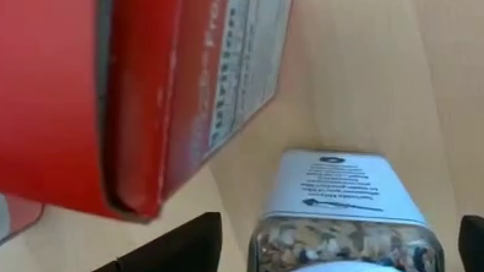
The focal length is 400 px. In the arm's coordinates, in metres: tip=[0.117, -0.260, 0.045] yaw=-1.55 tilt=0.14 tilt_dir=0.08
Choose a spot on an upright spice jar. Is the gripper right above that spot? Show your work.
Upright spice jar: at (337, 250)
Going straight down, the gripper lands at: (339, 231)
Error right in the image ≈ -0.003 m
Error up in the image ≈ 0.008 m, after correcting for the viewing angle (in raw pixels, the point is below the landing spot)
Image right, in the arm's axes = (cos(yaw), sin(yaw)) = (cos(-1.55), sin(-1.55)) = (0.021, -1.000)
Image up, in the arm's axes = (-sin(yaw), cos(yaw)) = (1.000, 0.021)
Move = error right × image right + error up × image up = -0.003 × (0.021, -1.000) + 0.008 × (1.000, 0.021) = (0.008, 0.003) m
Target = tip + move = (0.117, -0.260) + (0.008, 0.003) = (0.125, -0.257) m
Distance to move = √(0.008² + 0.003²) = 0.009 m
Lined up (within 0.02 m)? 0.009 < 0.02, so yes
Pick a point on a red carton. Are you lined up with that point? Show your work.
Red carton: at (91, 60)
Going straight down, the gripper lands at: (339, 231)
Error right in the image ≈ -0.027 m
Error up in the image ≈ 0.044 m
Image right, in the arm's axes = (cos(yaw), sin(yaw)) = (cos(-1.55), sin(-1.55)) = (0.021, -1.000)
Image up, in the arm's axes = (-sin(yaw), cos(yaw)) = (1.000, 0.021)
Move = error right × image right + error up × image up = -0.027 × (0.021, -1.000) + 0.044 × (1.000, 0.021) = (0.043, 0.028) m
Target = tip + move = (0.117, -0.260) + (0.043, 0.028) = (0.160, -0.232) m
Distance to move = √(0.043² + 0.028²) = 0.051 m
Lined up (within 0.02 m)? 0.051 ≥ 0.02, so no
